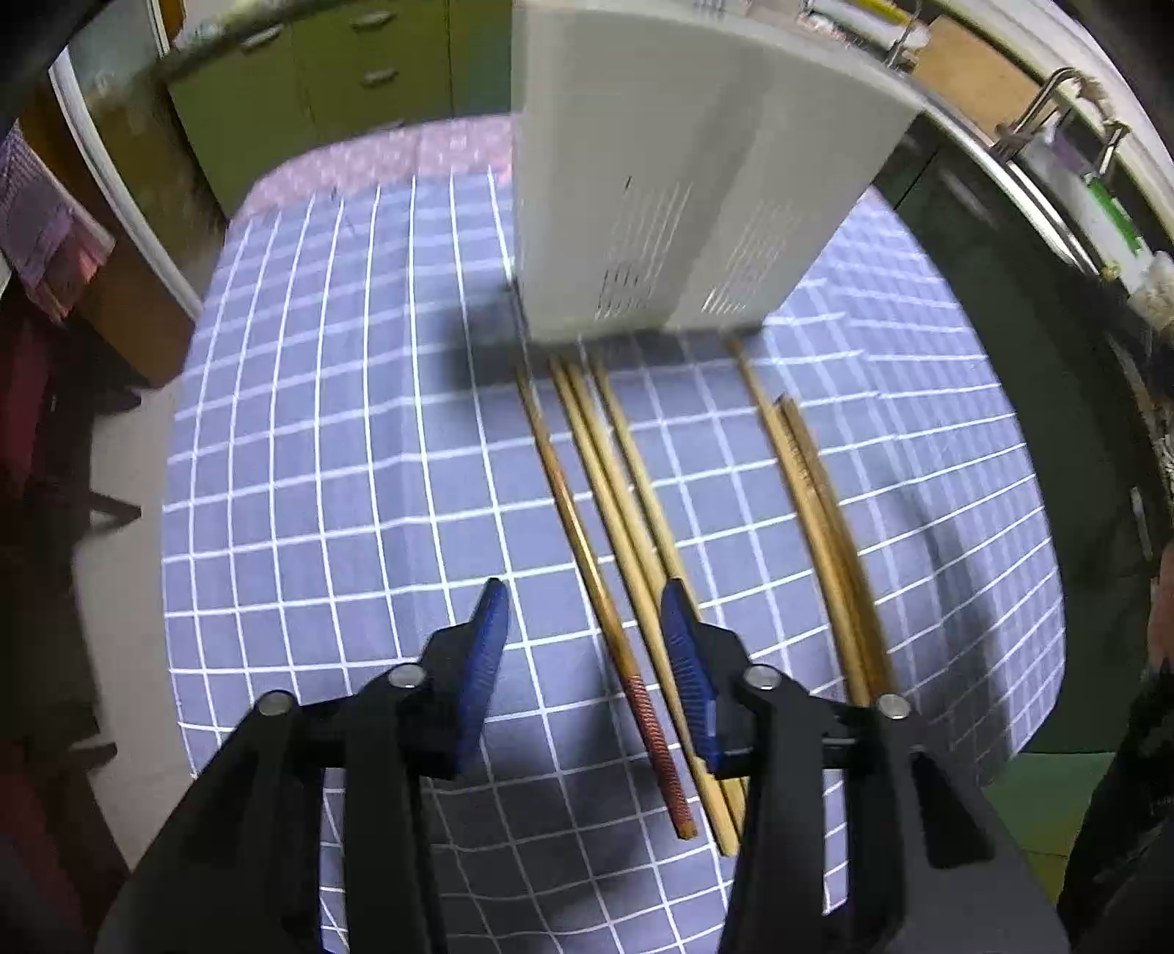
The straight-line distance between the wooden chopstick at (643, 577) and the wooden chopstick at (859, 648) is 117 mm.
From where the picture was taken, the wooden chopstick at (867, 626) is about 181 mm away.
